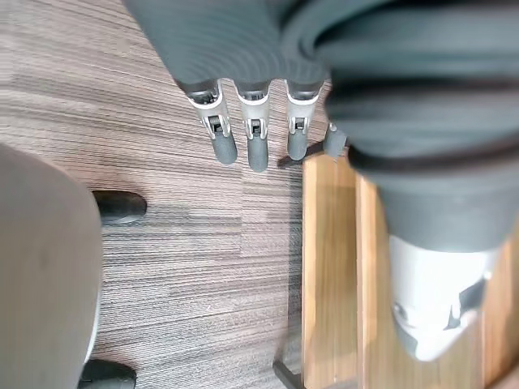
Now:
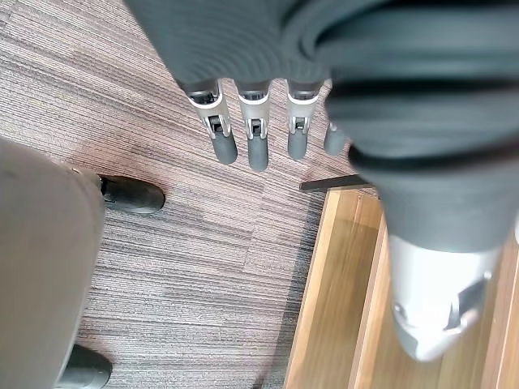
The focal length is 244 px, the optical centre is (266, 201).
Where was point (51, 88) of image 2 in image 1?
[1, 118]
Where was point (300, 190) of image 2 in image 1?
[278, 167]
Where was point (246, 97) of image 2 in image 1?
on the gripper
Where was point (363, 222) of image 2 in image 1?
[342, 184]
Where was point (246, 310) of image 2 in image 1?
[252, 292]
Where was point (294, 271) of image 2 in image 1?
[290, 246]
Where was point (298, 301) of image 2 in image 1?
[299, 272]
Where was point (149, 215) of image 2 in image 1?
[135, 222]
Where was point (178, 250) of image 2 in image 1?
[173, 250]
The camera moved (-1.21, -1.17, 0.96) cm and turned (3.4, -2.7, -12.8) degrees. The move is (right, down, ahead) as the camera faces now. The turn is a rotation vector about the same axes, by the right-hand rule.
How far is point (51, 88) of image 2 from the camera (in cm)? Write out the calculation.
Match in image 1: (1, 118)
Lens distortion: small
Without the rotation = (1, 118) rotated by (-3.4, 2.7, 12.8) degrees = (52, 86)
Disparity in y = 86 - 88 = -2 px, too small to triangulate
Estimated depth: about 42.8 cm
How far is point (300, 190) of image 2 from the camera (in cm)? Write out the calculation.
Match in image 1: (278, 167)
Lens distortion: small
Without the rotation = (278, 167) rotated by (-3.4, 2.7, 12.8) degrees = (295, 186)
Disparity in x = 295 - 300 = -5 px, too small to triangulate
Estimated depth: about 63.3 cm
